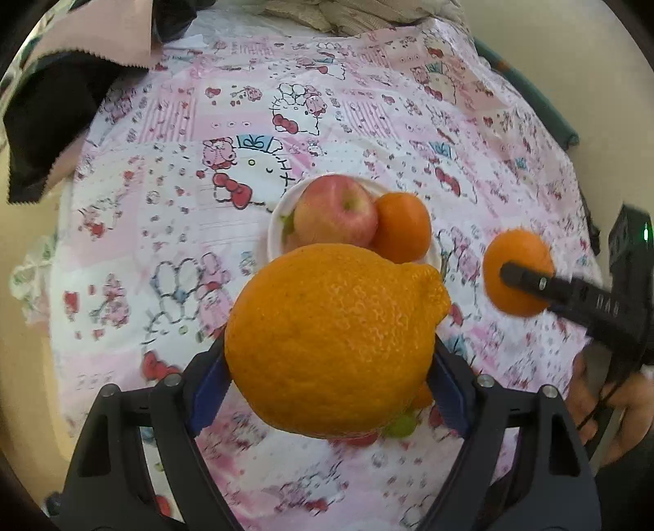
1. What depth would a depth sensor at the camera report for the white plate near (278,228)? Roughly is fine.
10 in
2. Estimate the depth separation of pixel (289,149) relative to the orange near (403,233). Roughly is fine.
3 in
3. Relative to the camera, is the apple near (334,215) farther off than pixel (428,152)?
no
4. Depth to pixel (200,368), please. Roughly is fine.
3 in
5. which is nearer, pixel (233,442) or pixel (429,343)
pixel (429,343)
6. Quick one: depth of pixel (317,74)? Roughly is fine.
16 in
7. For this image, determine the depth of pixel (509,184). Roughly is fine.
18 in
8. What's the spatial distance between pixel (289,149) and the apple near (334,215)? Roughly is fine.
6 in
